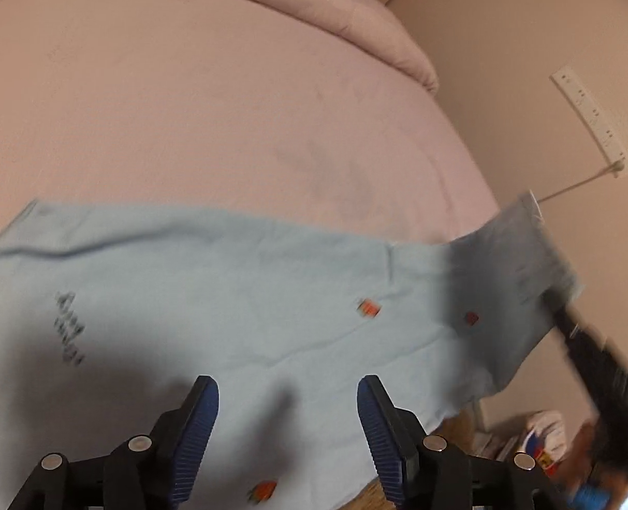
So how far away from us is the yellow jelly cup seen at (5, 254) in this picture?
The camera can't see the yellow jelly cup from here.
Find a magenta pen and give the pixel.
I don't see the magenta pen anywhere in the frame.
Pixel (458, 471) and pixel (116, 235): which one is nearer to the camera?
The closer one is pixel (458, 471).
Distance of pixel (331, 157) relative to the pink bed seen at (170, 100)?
The distance is about 0.150 metres.
